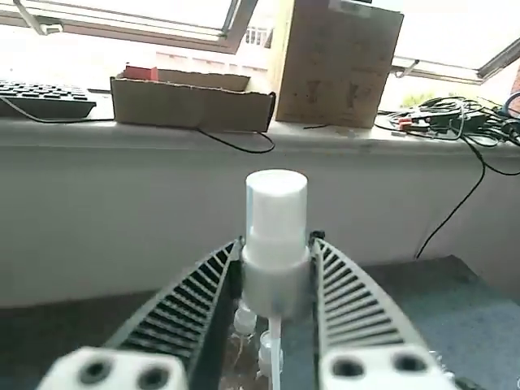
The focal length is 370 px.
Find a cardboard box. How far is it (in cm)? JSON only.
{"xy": [333, 46], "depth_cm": 53.4}
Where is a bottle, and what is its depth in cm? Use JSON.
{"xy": [242, 327], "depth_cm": 36.8}
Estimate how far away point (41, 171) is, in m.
0.433
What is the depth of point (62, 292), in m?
0.508
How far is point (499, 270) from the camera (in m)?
0.927
